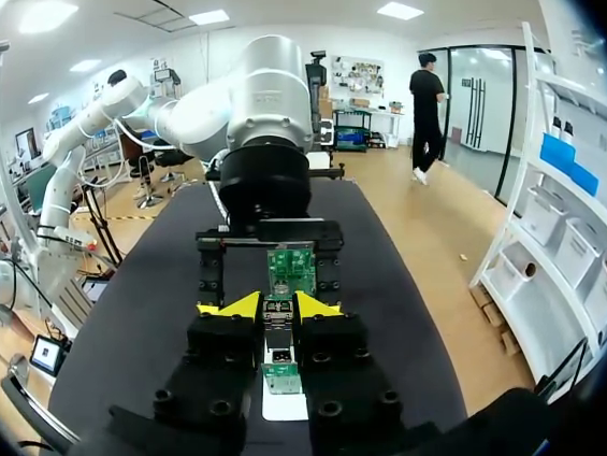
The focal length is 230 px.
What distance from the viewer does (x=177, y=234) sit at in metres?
0.554

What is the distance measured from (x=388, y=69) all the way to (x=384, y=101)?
28.50 inches

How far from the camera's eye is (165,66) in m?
2.992

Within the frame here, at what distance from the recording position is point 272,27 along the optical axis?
2910 mm

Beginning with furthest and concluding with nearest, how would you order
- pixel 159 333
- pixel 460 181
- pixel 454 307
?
pixel 460 181 > pixel 454 307 > pixel 159 333

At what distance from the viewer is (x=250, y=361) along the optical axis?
0.230ft

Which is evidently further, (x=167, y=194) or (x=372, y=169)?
(x=372, y=169)

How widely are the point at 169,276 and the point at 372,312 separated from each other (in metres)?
0.418

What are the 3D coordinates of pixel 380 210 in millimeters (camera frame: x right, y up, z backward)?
(773, 168, -2172)

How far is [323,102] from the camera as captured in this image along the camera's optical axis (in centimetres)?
280.1

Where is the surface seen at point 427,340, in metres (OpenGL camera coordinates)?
(0.211, -0.192, -0.309)

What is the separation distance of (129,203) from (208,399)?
10.583 ft

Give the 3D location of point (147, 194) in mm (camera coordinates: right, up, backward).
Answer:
(-1941, 397, -2335)

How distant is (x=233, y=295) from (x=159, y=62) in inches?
196.80

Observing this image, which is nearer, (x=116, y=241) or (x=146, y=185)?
(x=116, y=241)

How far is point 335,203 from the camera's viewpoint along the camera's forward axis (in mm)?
694

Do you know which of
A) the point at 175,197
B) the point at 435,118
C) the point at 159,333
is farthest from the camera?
the point at 435,118

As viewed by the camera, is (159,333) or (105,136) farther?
(105,136)

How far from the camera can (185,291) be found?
0.397 m

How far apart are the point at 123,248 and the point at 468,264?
3.021m

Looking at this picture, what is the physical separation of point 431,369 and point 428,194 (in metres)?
2.647

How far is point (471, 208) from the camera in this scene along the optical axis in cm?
220.0

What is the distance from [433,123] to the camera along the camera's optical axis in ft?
6.724
